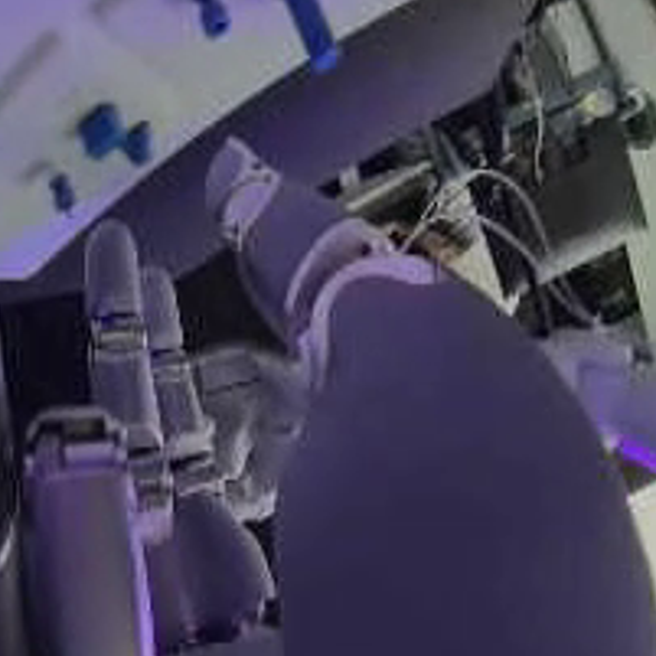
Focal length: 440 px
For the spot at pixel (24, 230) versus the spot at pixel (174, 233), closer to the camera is the spot at pixel (24, 230).
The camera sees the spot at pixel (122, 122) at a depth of 0.231 m.
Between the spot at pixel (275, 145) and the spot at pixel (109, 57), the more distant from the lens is the spot at pixel (275, 145).
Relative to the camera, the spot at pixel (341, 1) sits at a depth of 0.248 m.
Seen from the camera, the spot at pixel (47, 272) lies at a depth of 0.391 m.
